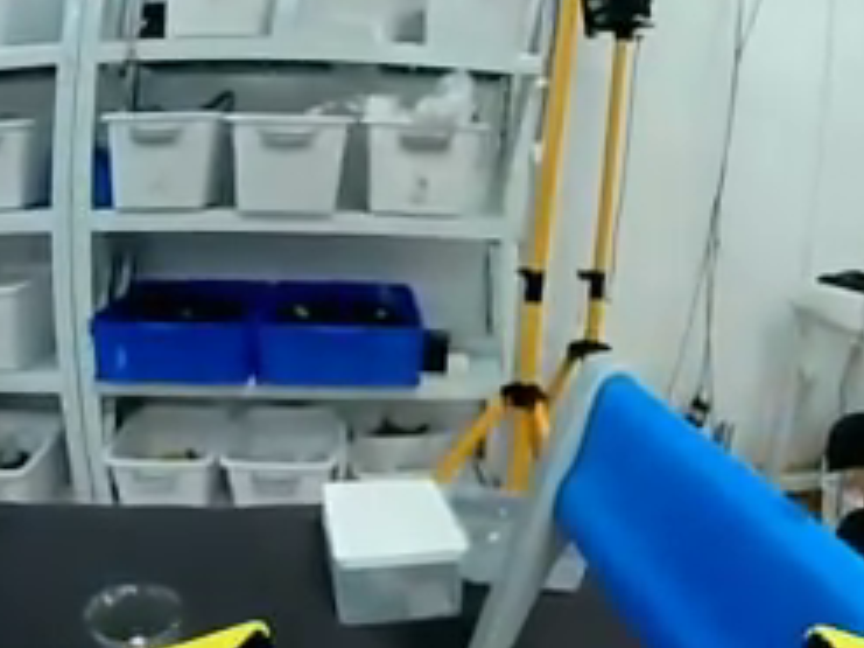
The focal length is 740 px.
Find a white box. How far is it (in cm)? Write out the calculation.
Position in the image: (397, 551)
Endpoints: (329, 556), (472, 543)
Size in the image = √((472 - 329)² + (556 - 543)²) = 144 px
Actual size ≈ 11.1 cm
Depth = focal length · actual size / size in the image = 740 · 11.1 / 144 = 57.0 cm
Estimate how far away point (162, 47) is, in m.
1.451
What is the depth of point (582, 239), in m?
2.397
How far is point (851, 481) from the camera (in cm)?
219.7
